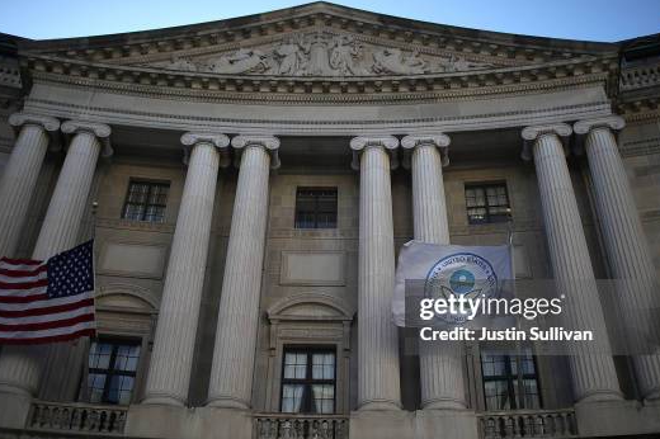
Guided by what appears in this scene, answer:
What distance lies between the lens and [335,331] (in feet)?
72.0

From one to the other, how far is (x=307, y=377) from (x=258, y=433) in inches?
130

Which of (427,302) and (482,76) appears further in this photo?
(482,76)

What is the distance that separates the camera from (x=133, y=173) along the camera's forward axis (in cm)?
2584

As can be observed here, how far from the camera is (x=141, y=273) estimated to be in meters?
23.0

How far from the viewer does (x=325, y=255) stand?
77.5 ft

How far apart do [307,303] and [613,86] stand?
13564mm

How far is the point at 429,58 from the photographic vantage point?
86.4ft

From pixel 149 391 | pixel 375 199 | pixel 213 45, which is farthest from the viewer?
pixel 213 45

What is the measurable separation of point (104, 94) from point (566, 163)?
667 inches

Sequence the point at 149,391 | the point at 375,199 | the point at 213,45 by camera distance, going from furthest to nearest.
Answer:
the point at 213,45 → the point at 375,199 → the point at 149,391

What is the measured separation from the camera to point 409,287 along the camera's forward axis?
1944 cm

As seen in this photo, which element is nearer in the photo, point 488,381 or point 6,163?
point 488,381

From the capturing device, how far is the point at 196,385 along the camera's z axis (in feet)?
67.6

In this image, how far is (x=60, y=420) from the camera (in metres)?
18.1

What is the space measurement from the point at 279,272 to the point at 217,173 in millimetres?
4364

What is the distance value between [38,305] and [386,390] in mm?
10001

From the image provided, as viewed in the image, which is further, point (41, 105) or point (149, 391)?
point (41, 105)

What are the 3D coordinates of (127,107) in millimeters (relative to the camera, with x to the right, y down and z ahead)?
(-7425, -4118, 24974)

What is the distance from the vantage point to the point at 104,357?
21.3 meters

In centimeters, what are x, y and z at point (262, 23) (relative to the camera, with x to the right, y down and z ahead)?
(-270, -780, 2709)

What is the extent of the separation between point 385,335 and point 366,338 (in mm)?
564

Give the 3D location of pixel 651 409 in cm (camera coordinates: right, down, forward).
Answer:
(826, 487, 1725)
